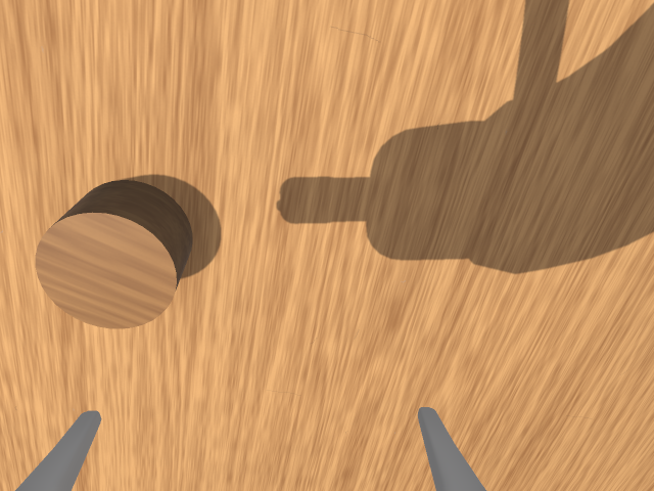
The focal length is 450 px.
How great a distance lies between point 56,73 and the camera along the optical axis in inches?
6.81

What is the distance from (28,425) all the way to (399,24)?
0.949ft

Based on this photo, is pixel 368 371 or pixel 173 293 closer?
pixel 173 293

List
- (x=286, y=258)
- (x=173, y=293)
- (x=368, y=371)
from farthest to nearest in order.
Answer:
(x=368, y=371), (x=286, y=258), (x=173, y=293)

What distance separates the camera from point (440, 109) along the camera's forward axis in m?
0.193

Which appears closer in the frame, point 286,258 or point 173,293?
point 173,293

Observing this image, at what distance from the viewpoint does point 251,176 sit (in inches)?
7.85

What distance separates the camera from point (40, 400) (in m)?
0.248

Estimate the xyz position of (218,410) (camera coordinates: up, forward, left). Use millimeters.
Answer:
(-98, 263, 65)

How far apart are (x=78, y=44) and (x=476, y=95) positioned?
0.529 ft

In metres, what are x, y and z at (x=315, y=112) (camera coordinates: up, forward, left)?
(0.056, 0.189, 0.005)

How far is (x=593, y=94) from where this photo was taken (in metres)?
0.196

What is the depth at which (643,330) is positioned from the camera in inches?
10.34

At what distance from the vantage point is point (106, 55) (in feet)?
0.564

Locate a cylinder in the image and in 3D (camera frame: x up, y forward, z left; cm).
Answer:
[115, 255], at (-0.4, 17.1, 8.2)

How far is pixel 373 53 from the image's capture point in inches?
7.11

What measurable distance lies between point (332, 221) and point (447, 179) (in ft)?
0.185

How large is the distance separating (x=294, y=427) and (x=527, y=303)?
0.155 meters
